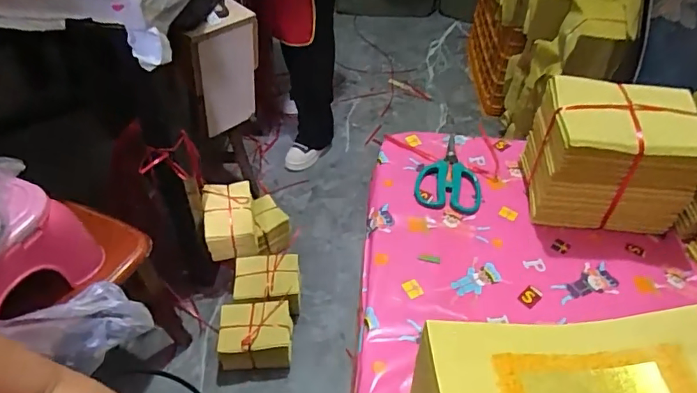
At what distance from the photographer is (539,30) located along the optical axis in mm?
1525

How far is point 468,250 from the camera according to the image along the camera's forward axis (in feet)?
1.84

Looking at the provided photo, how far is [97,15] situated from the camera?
847 millimetres

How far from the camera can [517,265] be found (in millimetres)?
550

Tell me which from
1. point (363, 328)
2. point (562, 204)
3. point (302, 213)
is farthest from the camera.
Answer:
point (302, 213)

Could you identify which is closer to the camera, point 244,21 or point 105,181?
point 244,21

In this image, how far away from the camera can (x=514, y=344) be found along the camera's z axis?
36.1cm

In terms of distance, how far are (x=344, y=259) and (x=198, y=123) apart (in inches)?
23.04

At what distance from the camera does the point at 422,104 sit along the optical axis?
1898mm

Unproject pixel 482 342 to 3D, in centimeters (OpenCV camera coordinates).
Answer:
(9.7, 10.5, 35.6)

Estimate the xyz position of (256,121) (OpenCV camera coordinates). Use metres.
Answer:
(-0.344, -0.284, 1.915)

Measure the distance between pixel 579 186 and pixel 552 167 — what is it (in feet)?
0.12

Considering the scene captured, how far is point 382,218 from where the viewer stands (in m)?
0.59

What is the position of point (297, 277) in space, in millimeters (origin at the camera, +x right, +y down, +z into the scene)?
(-127, 206, 1284)

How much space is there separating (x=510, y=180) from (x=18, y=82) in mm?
1893

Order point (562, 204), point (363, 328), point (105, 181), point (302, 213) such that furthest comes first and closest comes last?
1. point (105, 181)
2. point (302, 213)
3. point (562, 204)
4. point (363, 328)

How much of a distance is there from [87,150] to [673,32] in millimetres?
1939

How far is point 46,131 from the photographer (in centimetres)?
194.5

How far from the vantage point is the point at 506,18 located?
169.1 centimetres

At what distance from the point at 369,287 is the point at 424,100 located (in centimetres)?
149.8

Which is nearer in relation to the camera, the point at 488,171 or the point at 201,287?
the point at 488,171

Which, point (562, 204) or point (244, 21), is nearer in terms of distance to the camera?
point (562, 204)

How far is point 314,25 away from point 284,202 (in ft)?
1.91
